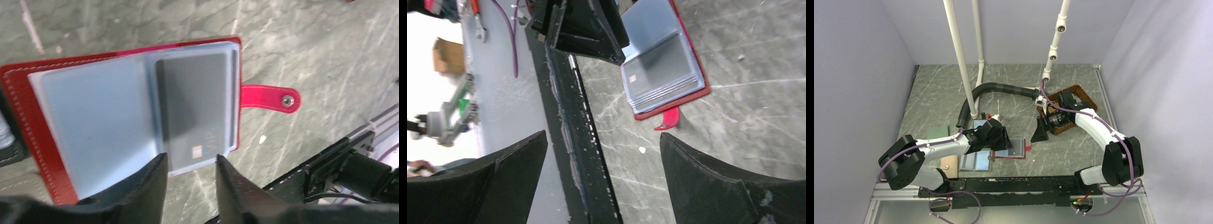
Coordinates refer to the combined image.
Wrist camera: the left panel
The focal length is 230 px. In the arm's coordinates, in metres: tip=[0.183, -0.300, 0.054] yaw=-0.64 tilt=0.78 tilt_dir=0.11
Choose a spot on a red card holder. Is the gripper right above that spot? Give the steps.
Red card holder: pixel (17, 93)
Spot straight below the gripper: (168, 142)
Gap right in the image ≈ -0.080 m
Gap up in the image ≈ 0.045 m
Image right, in the arm's axes = (cos(yaw), sin(yaw)) = (cos(-0.64), sin(-0.64)) = (0.802, -0.597)
Image up, in the arm's axes = (-sin(yaw), cos(yaw)) = (0.597, 0.802)
Move = gap right × image right + gap up × image up = -0.080 × (0.802, -0.597) + 0.045 × (0.597, 0.802) = (-0.037, 0.084) m
Goal = tip + move = (0.183, -0.300) + (-0.037, 0.084) = (0.146, -0.216) m
Length of the move = √((-0.037)² + 0.084²) = 0.092 m
Lined up (within 0.02 m)? 0.092 ≥ 0.02, so no
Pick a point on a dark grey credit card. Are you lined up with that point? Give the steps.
Dark grey credit card: pixel (192, 106)
Spot straight below the gripper: (168, 142)
Gap right in the image ≈ 0.020 m
Gap up in the image ≈ 0.025 m
Image right, in the arm's axes = (cos(yaw), sin(yaw)) = (cos(-0.64), sin(-0.64)) = (0.802, -0.597)
Image up, in the arm's axes = (-sin(yaw), cos(yaw)) = (0.597, 0.802)
Move = gap right × image right + gap up × image up = 0.020 × (0.802, -0.597) + 0.025 × (0.597, 0.802) = (0.031, 0.008) m
Goal = tip + move = (0.183, -0.300) + (0.031, 0.008) = (0.214, -0.292) m
Length of the move = √(0.031² + 0.008²) = 0.032 m
Lined up (within 0.02 m)? 0.032 ≥ 0.02, so no
